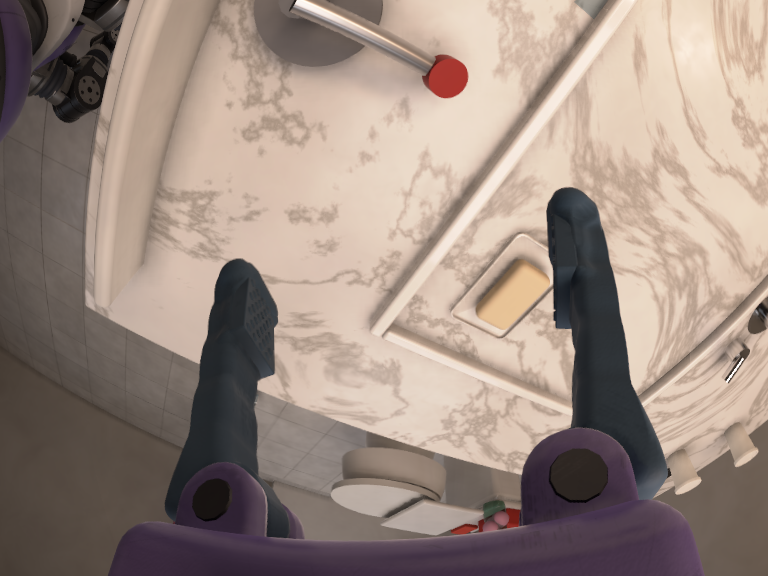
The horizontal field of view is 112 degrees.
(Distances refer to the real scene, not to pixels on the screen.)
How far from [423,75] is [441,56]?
0.02 metres

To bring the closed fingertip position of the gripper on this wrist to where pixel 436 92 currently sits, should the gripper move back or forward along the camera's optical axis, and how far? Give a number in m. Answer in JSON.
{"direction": "forward", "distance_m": 0.145}

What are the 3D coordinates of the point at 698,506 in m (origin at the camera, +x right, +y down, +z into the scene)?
(1.755, 1.219, 1.454)

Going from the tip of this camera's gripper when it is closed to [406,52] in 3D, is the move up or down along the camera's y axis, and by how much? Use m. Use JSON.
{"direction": "up", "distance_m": 0.161}

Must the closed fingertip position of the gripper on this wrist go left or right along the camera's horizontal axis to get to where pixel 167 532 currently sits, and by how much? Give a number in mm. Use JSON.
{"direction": "left", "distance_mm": 39}

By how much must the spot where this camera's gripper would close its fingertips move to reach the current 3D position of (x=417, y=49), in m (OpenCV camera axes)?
(0.019, -0.167, 0.121)

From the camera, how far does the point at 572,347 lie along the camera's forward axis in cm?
51.5

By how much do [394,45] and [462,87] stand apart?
0.07 meters

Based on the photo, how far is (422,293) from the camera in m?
0.47

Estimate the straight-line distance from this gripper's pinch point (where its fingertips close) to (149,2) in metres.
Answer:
0.27

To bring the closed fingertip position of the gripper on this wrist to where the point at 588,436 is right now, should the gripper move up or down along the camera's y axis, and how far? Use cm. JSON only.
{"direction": "down", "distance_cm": 3.5}

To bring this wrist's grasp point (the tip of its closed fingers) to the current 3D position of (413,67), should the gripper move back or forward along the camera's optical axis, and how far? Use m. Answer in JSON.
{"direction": "forward", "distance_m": 0.130}

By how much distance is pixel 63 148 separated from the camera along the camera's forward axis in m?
1.19

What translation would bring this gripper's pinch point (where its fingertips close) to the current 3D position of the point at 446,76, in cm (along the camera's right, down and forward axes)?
(4.3, -15.2, 13.6)

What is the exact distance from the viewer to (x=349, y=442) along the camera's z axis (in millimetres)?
2216

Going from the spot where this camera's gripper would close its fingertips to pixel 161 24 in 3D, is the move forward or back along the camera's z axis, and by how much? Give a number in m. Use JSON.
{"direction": "forward", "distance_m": 0.079}

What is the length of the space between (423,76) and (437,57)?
1.9 centimetres

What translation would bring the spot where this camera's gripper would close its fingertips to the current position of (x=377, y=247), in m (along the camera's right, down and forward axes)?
(-0.013, -0.033, 0.296)

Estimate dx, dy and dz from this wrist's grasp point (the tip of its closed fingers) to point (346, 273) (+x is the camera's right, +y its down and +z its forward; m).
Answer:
(-0.049, -0.005, 0.319)

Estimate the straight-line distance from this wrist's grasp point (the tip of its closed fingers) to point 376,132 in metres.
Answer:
0.26
